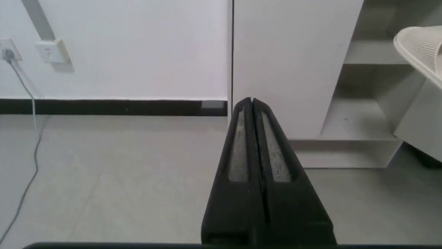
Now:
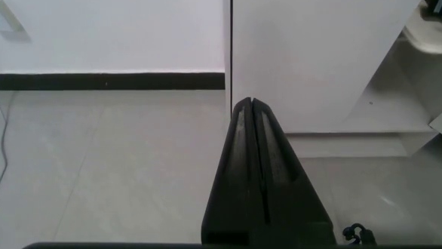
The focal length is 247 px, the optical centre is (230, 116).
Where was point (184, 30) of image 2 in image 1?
[195, 64]
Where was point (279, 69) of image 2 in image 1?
[267, 81]
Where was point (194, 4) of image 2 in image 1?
[205, 45]
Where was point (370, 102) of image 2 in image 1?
[345, 119]
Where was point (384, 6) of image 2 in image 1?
[333, 34]
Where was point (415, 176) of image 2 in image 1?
[392, 184]
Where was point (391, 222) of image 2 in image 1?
[373, 221]
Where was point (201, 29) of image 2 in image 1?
[208, 63]
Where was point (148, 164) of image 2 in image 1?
[159, 172]
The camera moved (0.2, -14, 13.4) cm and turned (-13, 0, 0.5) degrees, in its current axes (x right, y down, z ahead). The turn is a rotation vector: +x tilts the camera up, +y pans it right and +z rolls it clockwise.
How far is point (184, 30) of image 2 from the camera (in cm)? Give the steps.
Match in image 1: (195, 64)
Lens distortion: small
Corrected for the turn = (195, 64) rotated by (13, 0, -0.5) degrees = (192, 2)
Disparity in y = 2 - 30 = -28 px
Pixels from centre = 2 - 116 = -114 px
Depth = (focal length · move down - pixels from centre · move ahead) / disparity = (247 · (-14) - (-114) · 13.4) / (-28) = (-3458 - (-1527.6)) / (-28) = -1930.4 / (-28) = 68.9 cm
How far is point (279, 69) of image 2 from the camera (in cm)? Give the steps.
Match in image 1: (267, 81)
Lens distortion: small
Corrected for the turn = (267, 81) rotated by (13, 0, -0.5) degrees = (269, 21)
Disparity in y = 21 - 69 = -48 px
Pixels from centre = 21 - 116 = -95 px
Depth = (focal length · move down - pixels from centre · move ahead) / disparity = (247 · (-14) - (-95) · 13.4) / (-48) = (-3458 - (-1273)) / (-48) = -2185 / (-48) = 45.5 cm
